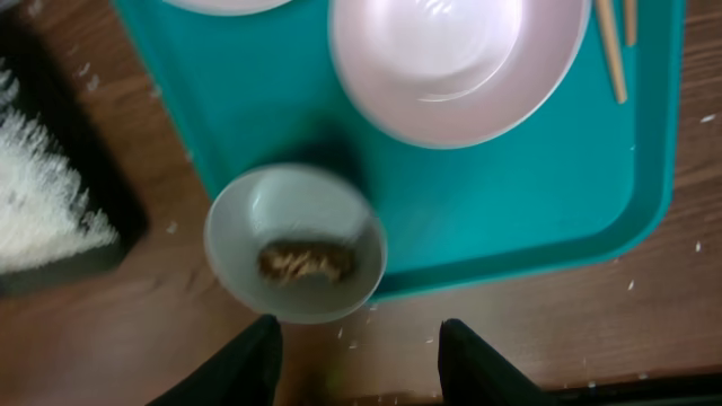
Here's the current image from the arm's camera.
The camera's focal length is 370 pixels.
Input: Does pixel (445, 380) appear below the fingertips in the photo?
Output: yes
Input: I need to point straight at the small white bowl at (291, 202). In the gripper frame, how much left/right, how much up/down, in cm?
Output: left 5.2, down 4.7
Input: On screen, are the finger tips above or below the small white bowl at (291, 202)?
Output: below
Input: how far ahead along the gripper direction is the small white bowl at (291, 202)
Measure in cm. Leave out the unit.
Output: 17.6
